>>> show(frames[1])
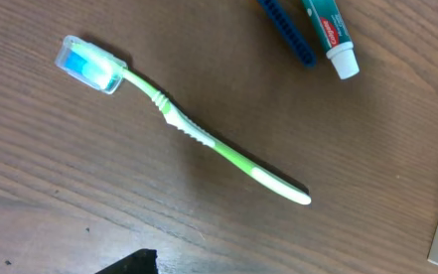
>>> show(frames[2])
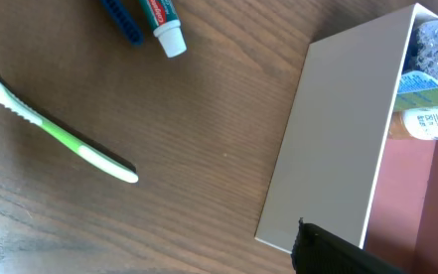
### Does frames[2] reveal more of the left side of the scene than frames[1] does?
No

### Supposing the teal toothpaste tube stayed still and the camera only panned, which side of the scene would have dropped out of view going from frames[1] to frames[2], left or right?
Left

